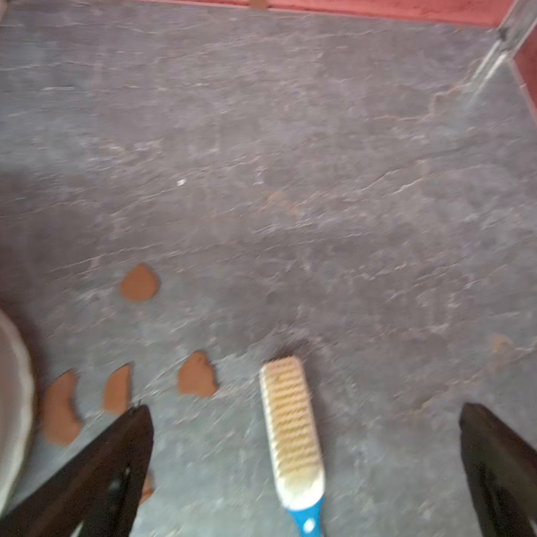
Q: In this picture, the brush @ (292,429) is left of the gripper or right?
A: left
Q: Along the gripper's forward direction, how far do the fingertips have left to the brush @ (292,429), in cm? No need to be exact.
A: 9 centimeters
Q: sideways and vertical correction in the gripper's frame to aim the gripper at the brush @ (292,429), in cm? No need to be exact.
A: 1 centimeter to the left / 13 centimeters down
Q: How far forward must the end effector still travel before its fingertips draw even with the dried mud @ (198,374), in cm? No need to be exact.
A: 13 centimeters
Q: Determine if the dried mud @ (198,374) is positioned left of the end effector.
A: yes
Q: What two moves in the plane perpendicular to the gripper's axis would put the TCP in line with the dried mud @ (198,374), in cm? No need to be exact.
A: 9 centimeters to the left / 12 centimeters down
